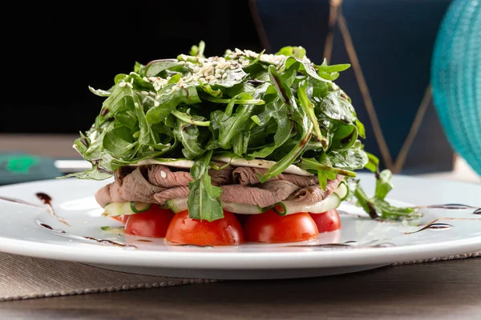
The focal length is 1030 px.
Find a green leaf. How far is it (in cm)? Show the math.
Position in the image: (204, 193)
Endpoints: (200, 157), (207, 220)
Apparent size = sqrt((207 - 200)**2 + (220 - 157)**2) = 63 px
Real size ~ 2.6 cm
Depth = focal length * real size / apparent size = 1030 * 2.6 / 63 = 42.5 cm
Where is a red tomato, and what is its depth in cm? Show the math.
Position in the image: (205, 230)
Endpoints: (167, 230), (243, 232)
Apparent size = sqrt((243 - 167)**2 + (232 - 230)**2) = 76 px
Real size ~ 3.2 cm
Depth = focal length * real size / apparent size = 1030 * 3.2 / 76 = 43.4 cm
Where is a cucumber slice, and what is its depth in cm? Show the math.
Position in the image: (226, 206)
Endpoints: (165, 202), (262, 210)
Apparent size = sqrt((262 - 165)**2 + (210 - 202)**2) = 97 px
Real size ~ 4.1 cm
Depth = focal length * real size / apparent size = 1030 * 4.1 / 97 = 43.5 cm
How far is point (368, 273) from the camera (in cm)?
39.2
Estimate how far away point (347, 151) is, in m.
0.471
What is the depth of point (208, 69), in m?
0.458
